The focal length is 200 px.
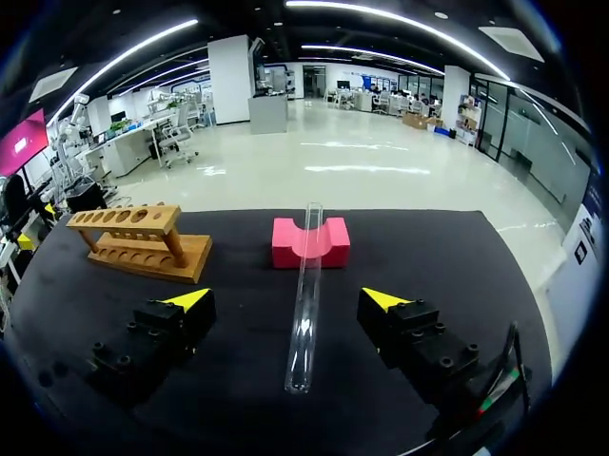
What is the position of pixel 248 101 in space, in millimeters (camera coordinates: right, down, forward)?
(-783, -2178, 3121)

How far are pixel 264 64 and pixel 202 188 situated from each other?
16.344 feet

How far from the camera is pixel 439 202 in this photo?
1741mm

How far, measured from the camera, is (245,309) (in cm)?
17.9

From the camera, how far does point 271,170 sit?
7.462ft

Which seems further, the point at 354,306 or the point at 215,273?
the point at 215,273

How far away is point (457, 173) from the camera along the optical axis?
2.403m

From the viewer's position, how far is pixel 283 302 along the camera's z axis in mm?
185

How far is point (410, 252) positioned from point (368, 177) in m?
2.123

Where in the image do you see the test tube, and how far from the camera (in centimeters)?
[305, 305], 17.7 centimeters

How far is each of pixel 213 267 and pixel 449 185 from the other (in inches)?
114.71

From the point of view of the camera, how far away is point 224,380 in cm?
12.1

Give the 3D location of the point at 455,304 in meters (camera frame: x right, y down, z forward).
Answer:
(0.189, 0.097, 0.160)

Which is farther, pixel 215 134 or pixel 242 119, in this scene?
pixel 242 119

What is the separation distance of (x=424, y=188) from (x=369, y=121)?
3214mm

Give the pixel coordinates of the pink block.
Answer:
(311, 241)

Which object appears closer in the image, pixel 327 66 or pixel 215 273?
pixel 215 273

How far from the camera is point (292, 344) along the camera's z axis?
150 mm

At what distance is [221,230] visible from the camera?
270 mm
